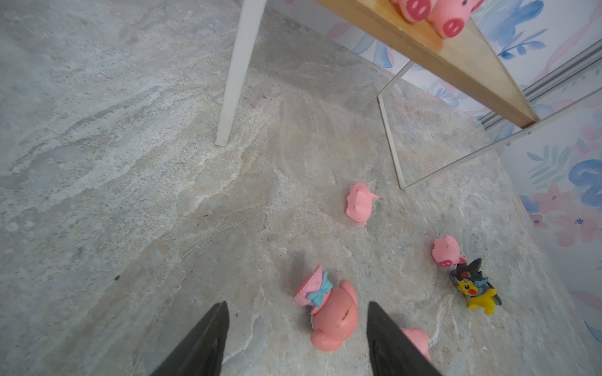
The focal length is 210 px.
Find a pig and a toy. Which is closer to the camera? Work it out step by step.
Pig: pixel (448, 257), depth ≈ 28.1 cm
Toy: pixel (333, 302), depth ≈ 18.0 cm
Compare the depths: 18.0 < 28.1
Closer: toy
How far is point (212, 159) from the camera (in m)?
0.22
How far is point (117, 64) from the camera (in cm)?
21.5
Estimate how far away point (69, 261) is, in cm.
14.4
